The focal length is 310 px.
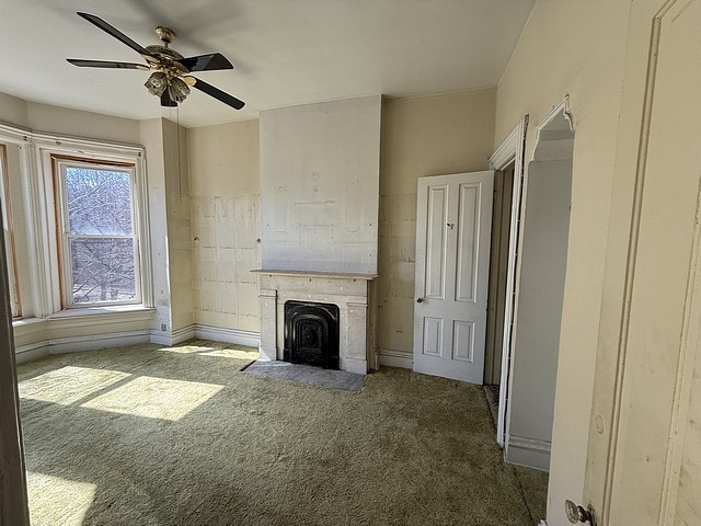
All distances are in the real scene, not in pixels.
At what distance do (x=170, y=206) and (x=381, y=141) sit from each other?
2864mm

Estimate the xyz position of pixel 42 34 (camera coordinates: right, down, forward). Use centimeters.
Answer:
(-225, -167, 225)

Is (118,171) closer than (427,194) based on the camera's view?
No

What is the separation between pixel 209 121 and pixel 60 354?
3.41 metres

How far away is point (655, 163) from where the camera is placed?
1.74ft

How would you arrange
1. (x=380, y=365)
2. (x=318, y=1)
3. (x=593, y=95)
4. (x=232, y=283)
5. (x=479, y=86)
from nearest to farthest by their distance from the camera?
1. (x=593, y=95)
2. (x=318, y=1)
3. (x=479, y=86)
4. (x=380, y=365)
5. (x=232, y=283)

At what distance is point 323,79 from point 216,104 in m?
1.38

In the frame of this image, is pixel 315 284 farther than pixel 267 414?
Yes

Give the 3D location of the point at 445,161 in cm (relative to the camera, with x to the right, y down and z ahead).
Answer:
(99, -106, 323)

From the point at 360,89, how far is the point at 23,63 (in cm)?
294

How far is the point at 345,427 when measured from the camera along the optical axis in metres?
2.43

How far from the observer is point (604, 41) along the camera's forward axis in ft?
3.49

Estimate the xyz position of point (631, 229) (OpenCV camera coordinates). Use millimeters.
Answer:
(536, -64, 589)

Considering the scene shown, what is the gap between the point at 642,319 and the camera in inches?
21.6

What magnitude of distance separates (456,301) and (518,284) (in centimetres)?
119

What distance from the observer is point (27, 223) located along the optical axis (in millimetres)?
3520

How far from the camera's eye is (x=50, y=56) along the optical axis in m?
2.55

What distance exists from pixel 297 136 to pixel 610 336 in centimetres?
353

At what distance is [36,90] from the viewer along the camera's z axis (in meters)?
3.18

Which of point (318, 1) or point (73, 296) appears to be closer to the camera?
point (318, 1)

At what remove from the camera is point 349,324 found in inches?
133

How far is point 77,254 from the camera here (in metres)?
3.87

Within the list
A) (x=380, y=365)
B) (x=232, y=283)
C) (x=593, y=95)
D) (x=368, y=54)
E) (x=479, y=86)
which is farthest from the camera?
(x=232, y=283)
